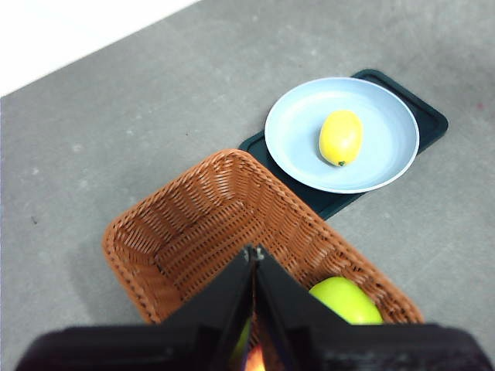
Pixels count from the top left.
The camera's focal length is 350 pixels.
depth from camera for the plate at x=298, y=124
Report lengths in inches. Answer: around 20.4 in
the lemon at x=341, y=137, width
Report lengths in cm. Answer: around 5.3 cm
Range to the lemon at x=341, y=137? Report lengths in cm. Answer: around 43.8 cm
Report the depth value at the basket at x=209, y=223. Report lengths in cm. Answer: around 44.0 cm
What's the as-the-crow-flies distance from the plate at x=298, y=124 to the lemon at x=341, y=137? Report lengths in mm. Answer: around 95 mm
